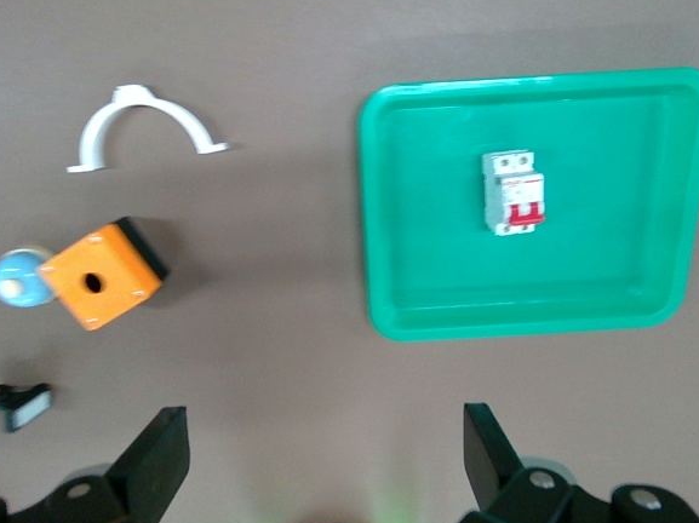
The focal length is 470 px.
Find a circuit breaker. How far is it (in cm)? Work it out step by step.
Pixel: (514, 183)
Edges: (486, 194), (543, 190)
Size in the image = √((543 − 486)² + (194 − 190)²) = 57 px
True size ≈ 5.3 cm
Distance from the camera = focal length × true size / size in the image = 470 × 5.3 / 57 = 43.7 cm
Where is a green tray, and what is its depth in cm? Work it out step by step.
Pixel: (618, 141)
Edges: (534, 76), (549, 332)
Size in the image = √((549 − 534)² + (332 − 76)²) = 256 px
True size ≈ 26.8 cm
Distance from the camera = focal length × true size / size in the image = 470 × 26.8 / 256 = 49.2 cm
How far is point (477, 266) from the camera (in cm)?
50.9
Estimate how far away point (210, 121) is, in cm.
46.0
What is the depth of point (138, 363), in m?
0.545
